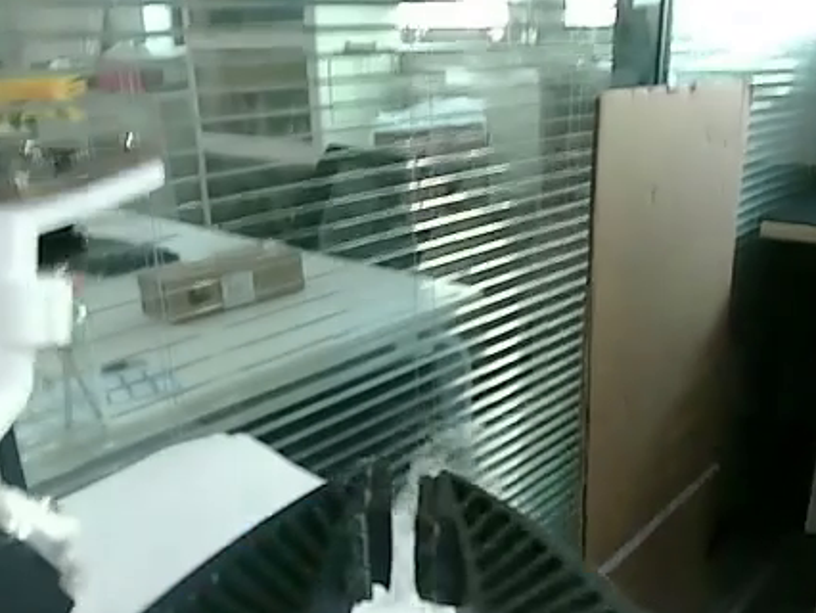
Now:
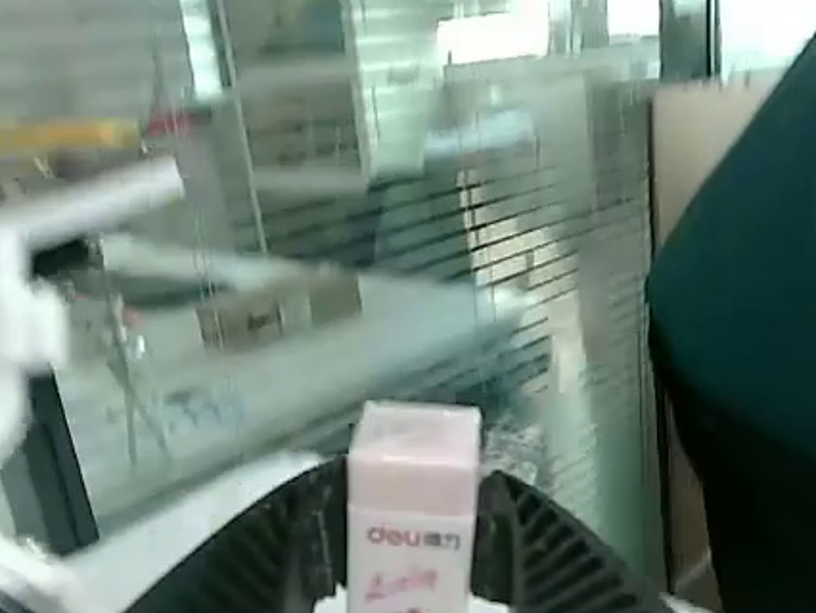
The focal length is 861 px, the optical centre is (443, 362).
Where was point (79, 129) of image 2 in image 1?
[31, 84]
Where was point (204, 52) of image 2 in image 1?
[158, 11]
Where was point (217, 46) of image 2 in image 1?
[172, 6]
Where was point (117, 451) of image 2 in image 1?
[53, 419]
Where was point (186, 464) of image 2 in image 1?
[120, 436]
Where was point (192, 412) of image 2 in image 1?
[128, 384]
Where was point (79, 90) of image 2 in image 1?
[25, 42]
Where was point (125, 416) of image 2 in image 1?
[62, 384]
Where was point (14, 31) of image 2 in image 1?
out of view
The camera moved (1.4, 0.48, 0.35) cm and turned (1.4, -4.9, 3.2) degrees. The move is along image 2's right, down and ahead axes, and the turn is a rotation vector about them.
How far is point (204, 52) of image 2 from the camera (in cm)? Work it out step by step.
Same point in image 1: (158, 11)
Lens distortion: small
Without the rotation = (158, 11) rotated by (-1.4, 4.9, -3.2) degrees = (222, 57)
Shift in x = 222 - 204 = 18 px
Pixels from centre = 222 - 443 = -221 px
Depth = (focal length * move right - pixels from centre * move ahead) / shift = (861 * 1.4 - (-221) * 0.35) / 18 = (1205.4 - (-77.35)) / 18 = 1282.75 / 18 = 71.3 cm
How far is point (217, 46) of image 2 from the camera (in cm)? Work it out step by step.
Same point in image 1: (172, 6)
Lens distortion: small
Without the rotation = (172, 6) rotated by (-1.4, 4.9, -3.2) degrees = (235, 51)
Shift in x = 235 - 217 = 18 px
Pixels from centre = 235 - 443 = -208 px
Depth = (focal length * move right - pixels from centre * move ahead) / shift = (861 * 1.4 - (-208) * 0.35) / 18 = (1205.4 - (-72.8)) / 18 = 1278.2 / 18 = 71.0 cm
